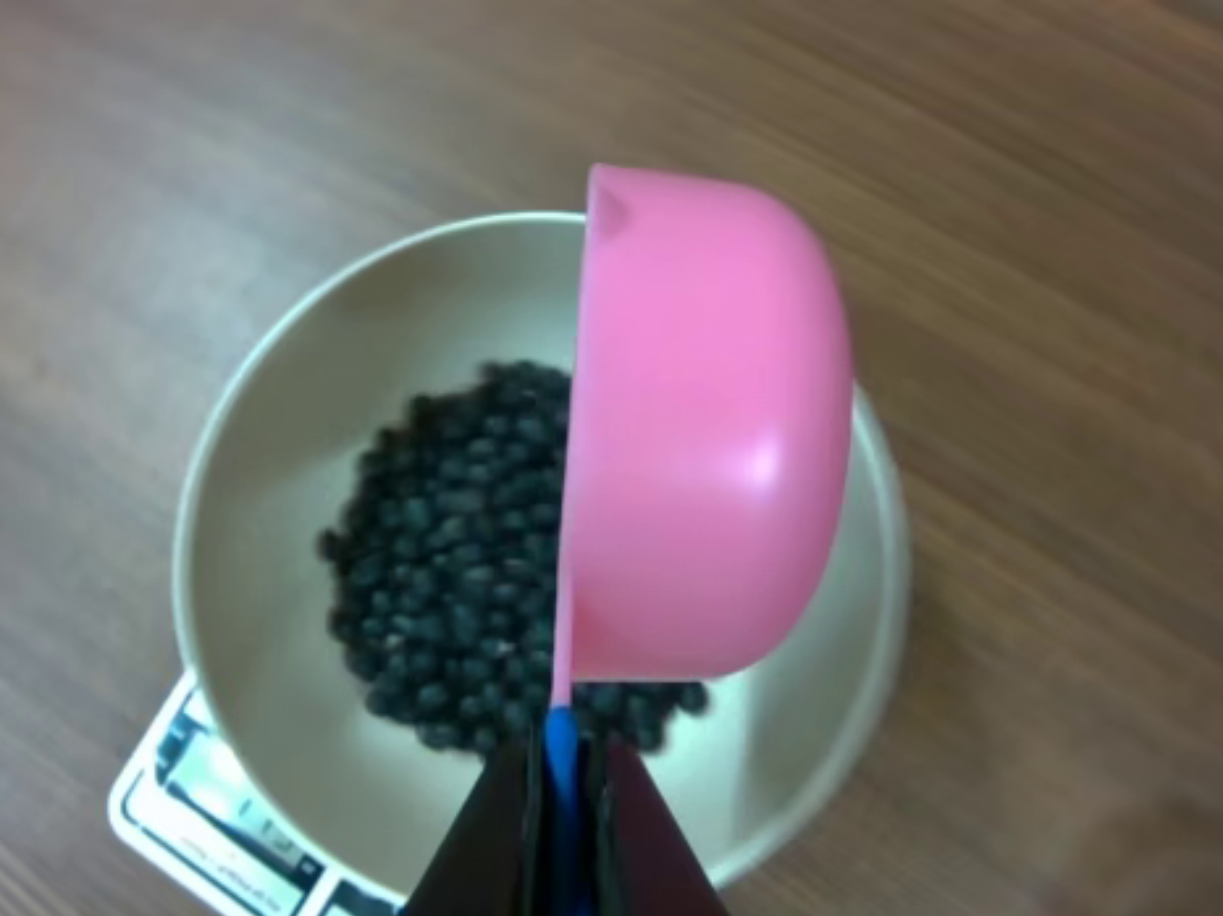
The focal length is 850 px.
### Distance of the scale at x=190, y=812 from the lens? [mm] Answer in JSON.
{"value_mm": 267}

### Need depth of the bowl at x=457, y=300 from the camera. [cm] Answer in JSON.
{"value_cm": 23.5}

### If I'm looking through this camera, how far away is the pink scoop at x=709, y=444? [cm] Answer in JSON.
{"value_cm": 8.8}

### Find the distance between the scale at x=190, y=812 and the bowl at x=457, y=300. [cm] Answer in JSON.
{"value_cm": 18.1}

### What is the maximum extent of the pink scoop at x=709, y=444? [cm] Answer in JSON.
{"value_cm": 5.9}

